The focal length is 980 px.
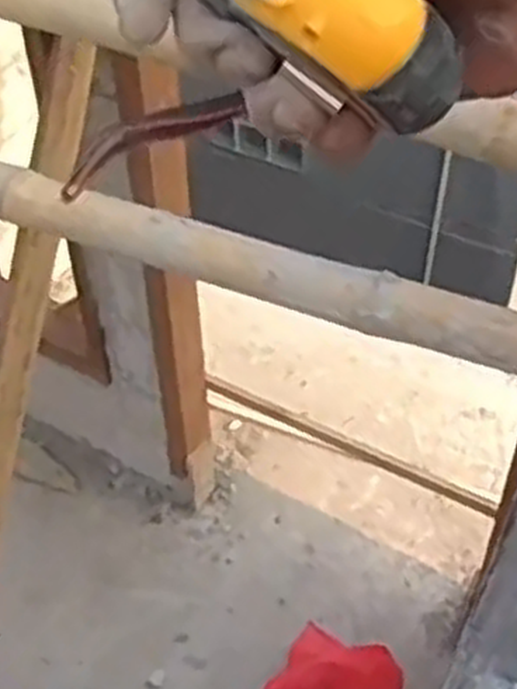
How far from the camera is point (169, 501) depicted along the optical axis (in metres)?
2.540

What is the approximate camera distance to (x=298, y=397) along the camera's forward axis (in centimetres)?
277.5

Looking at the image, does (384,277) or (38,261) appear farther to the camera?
(38,261)

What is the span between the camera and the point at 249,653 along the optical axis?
2335 millimetres

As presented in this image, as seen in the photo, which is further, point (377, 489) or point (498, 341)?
point (377, 489)

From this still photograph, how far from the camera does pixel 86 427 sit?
255.5 centimetres

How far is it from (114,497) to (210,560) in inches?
11.33

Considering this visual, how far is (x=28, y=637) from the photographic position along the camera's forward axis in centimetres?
223.0

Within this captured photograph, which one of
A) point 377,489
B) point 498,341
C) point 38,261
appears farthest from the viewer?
point 377,489

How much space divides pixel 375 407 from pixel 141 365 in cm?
77.6

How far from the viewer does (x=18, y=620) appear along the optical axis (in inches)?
88.64

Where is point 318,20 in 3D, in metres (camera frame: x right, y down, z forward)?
(0.014, -0.077, 0.232)

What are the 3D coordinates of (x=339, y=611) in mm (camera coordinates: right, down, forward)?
(196, 643, 2392)

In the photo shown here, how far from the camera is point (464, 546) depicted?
243.8 cm

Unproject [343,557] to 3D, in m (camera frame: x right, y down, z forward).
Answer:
(0.213, 0.530, 2.462)

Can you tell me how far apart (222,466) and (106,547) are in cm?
36.6

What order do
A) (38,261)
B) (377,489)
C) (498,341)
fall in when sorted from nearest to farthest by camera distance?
(498,341), (38,261), (377,489)

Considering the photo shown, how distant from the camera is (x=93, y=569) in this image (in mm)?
2365

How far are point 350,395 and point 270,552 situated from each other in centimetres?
51.1

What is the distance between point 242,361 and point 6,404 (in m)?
1.066

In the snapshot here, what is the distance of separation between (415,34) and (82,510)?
2286mm

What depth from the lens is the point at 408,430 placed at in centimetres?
265.7

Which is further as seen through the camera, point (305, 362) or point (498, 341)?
point (305, 362)
